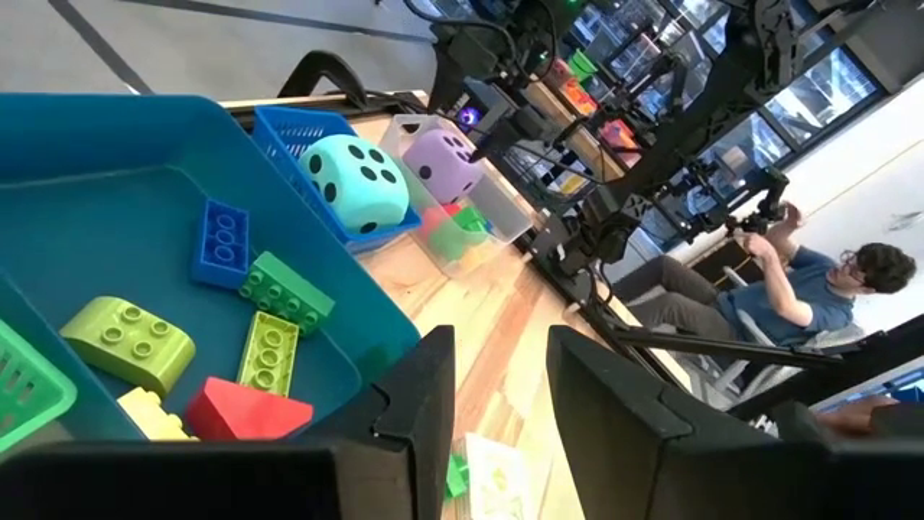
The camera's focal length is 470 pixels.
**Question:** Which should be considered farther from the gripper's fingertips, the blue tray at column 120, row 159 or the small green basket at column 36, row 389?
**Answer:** the blue tray

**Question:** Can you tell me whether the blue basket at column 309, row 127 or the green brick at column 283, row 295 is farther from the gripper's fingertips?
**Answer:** the blue basket

